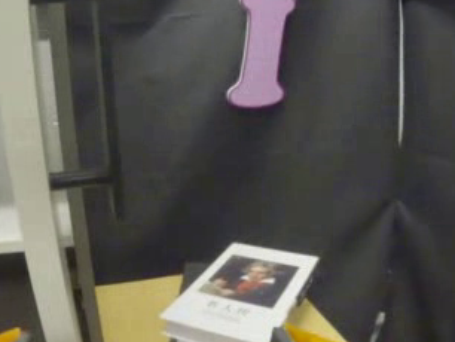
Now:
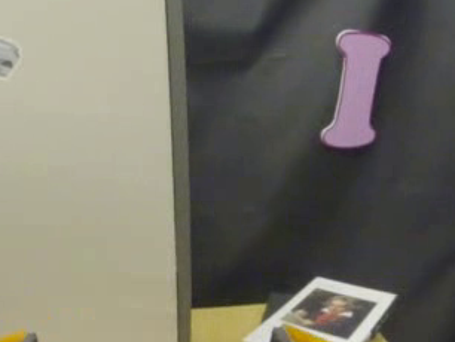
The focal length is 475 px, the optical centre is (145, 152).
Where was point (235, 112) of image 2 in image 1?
[134, 75]
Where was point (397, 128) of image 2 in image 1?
[307, 85]
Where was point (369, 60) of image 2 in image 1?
[274, 16]
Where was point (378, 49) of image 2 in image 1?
[283, 6]
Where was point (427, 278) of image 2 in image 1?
[348, 239]
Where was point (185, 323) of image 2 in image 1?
[93, 300]
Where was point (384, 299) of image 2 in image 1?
[306, 263]
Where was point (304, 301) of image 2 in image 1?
[221, 269]
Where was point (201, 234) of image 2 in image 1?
[101, 202]
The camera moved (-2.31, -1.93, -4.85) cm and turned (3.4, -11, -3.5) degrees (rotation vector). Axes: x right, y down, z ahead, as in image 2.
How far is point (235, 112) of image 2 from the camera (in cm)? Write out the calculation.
Same point in image 1: (134, 75)
Lens distortion: too large to triangulate
Estimated depth ≈ 103.1 cm
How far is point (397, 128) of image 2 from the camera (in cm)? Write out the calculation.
Same point in image 1: (307, 85)
Lens distortion: too large to triangulate
Estimated depth ≈ 100.7 cm
